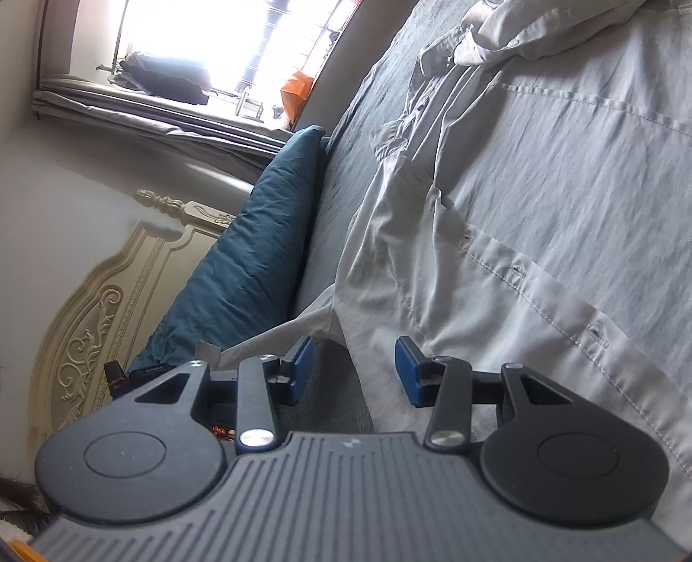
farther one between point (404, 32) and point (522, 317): Point (404, 32).
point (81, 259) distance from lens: 108.0 cm.
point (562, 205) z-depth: 16.8 cm.
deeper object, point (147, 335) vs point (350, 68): Point (350, 68).
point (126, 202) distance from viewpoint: 135.1 cm.
